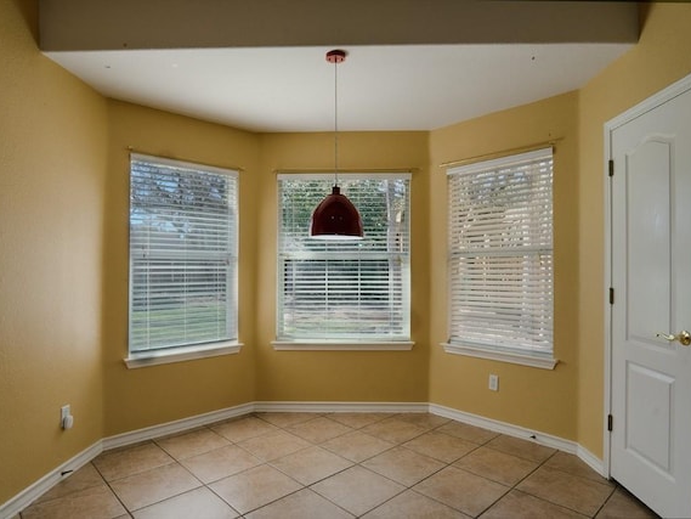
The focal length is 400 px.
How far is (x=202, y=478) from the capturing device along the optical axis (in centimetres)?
247

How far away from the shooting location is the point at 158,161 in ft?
10.1

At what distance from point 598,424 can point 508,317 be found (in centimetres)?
89

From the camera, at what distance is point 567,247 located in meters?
2.88

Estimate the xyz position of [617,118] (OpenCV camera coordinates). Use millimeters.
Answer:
(1624, -842, 2450)

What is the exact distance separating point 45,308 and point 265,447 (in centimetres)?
171

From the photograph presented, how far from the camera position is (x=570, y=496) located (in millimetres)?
2330

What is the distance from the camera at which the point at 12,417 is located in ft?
6.91

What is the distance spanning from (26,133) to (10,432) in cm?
162

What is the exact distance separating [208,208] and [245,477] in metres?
2.06

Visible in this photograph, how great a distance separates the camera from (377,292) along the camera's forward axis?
3644 mm

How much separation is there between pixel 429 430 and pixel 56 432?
259 centimetres

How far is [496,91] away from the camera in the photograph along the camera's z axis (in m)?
2.86

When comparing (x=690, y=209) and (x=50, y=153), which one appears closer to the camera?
(x=690, y=209)

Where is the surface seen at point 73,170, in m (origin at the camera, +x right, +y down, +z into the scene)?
(-1.79, -0.58, 2.60)

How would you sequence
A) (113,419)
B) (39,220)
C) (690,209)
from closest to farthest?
(690,209), (39,220), (113,419)

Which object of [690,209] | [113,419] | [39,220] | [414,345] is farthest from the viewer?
[414,345]

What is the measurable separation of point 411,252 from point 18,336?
2829mm

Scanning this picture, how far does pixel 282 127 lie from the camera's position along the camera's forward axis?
11.6 feet

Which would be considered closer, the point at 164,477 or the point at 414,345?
the point at 164,477

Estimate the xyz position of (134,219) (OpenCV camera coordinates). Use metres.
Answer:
(-1.60, -0.30, 3.00)

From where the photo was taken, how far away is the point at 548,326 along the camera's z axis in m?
3.00

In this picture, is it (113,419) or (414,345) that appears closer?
(113,419)
